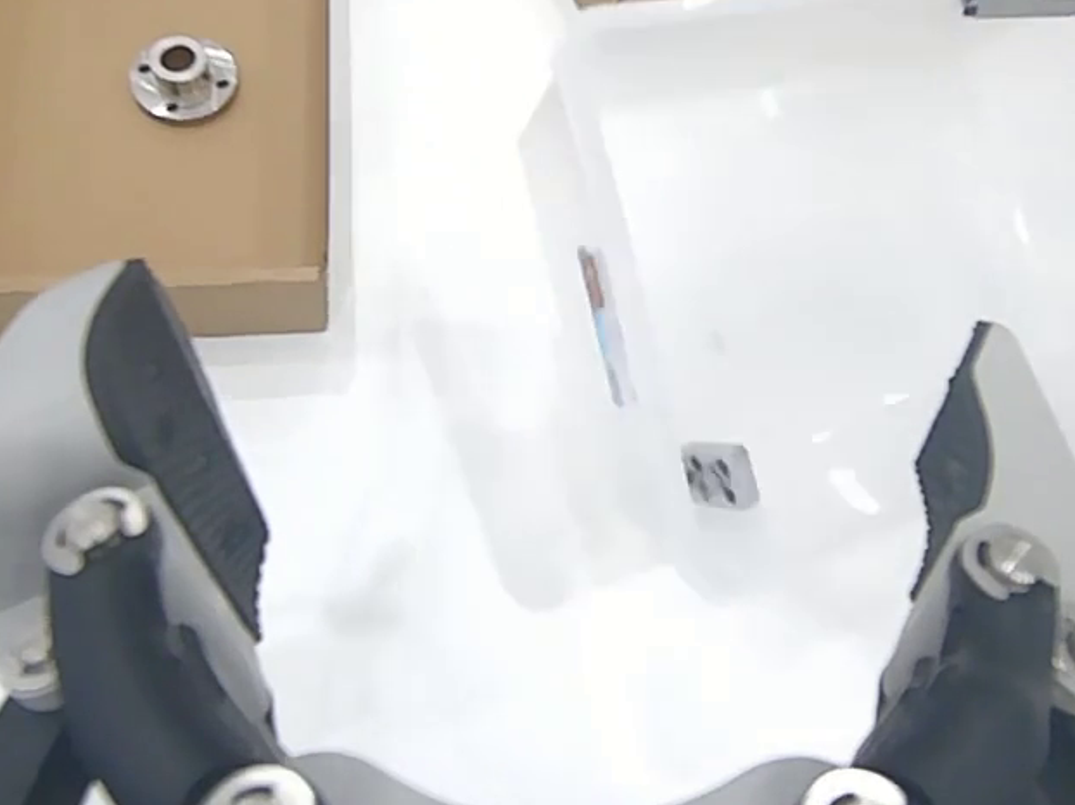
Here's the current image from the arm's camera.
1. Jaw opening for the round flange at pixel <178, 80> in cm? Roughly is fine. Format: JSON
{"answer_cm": 6}
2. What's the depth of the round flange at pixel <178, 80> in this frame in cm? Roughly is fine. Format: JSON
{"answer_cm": 44}
